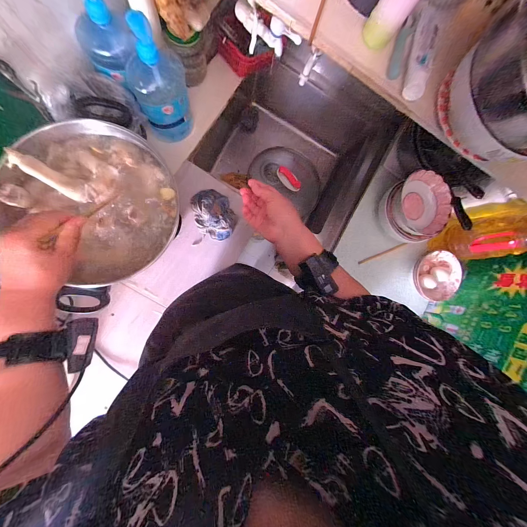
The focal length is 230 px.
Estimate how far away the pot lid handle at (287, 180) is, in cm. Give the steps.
Edge pixels: (278, 168), (299, 190)
True span ~ 12.1 cm
Span in the image = sqrt((299 - 278)**2 + (190 - 168)**2) = 30 px
Depth = focal length * true span / span in the image = 230 * 12.1 / 30 = 92.8 cm
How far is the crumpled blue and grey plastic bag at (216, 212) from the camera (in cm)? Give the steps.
Edge pixels: (213, 189), (213, 239)
True span ~ 13.7 cm
Span in the image = 239 - 189 = 50 px
Depth = focal length * true span / span in the image = 230 * 13.7 / 50 = 63.0 cm
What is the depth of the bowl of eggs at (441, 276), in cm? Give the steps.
Edge pixels: (438, 250), (438, 301)
True span ~ 16.8 cm
Span in the image = 301 - 250 = 51 px
Depth = focal length * true span / span in the image = 230 * 16.8 / 51 = 75.8 cm
